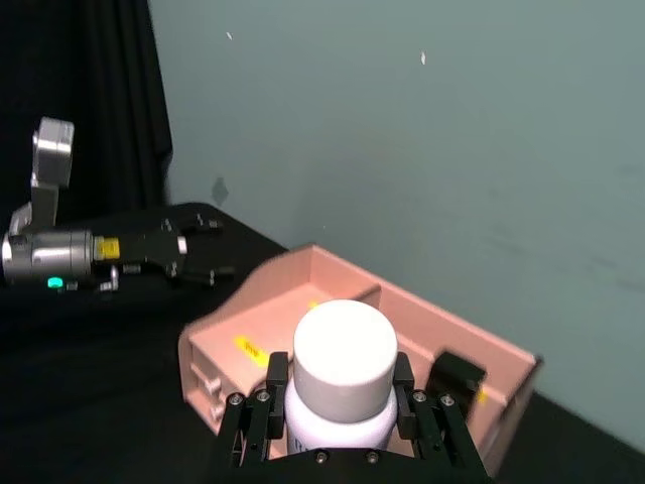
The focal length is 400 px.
Are the camera and the surface at (23, 353) separated by more than 300 millimeters? Yes or no?

yes

Who's closer to the camera, the surface at (305, 341) or the surface at (625, 301)?

the surface at (305, 341)

Ranking the surface at (293, 186) and the surface at (75, 209) by distance from the camera, which comes out farther?

the surface at (75, 209)

Estimate depth: the surface at (412, 120).

534 millimeters

I'd like the distance from the camera to the surface at (117, 185).

1019 millimeters

How distant is the surface at (23, 353) from the surface at (412, 120)?

568 millimeters

